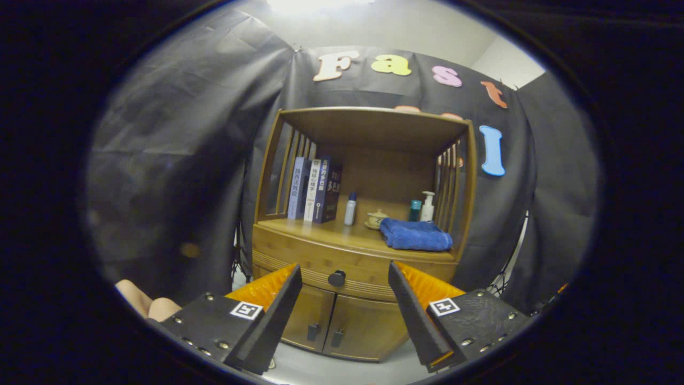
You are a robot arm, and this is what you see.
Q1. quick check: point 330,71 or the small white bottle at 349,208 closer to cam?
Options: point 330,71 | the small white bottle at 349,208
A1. the small white bottle at 349,208

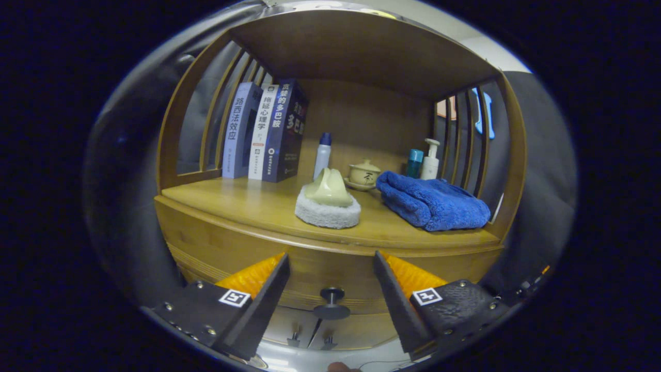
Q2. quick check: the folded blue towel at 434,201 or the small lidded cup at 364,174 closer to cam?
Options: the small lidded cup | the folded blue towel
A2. the folded blue towel

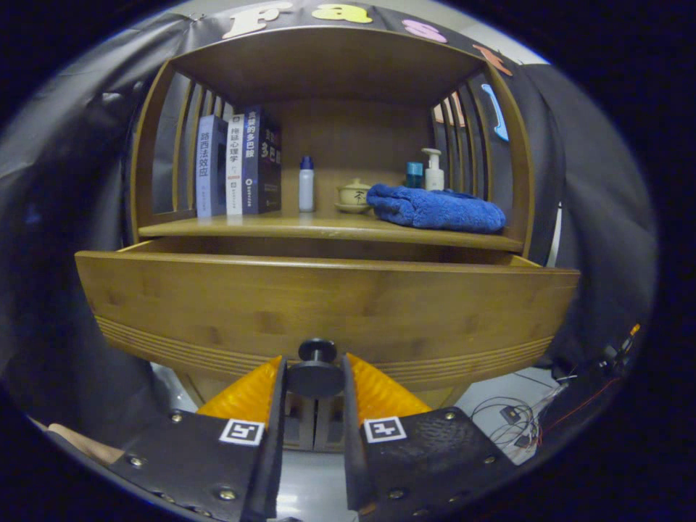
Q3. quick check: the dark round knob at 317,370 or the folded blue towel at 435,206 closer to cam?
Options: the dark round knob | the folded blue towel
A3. the dark round knob

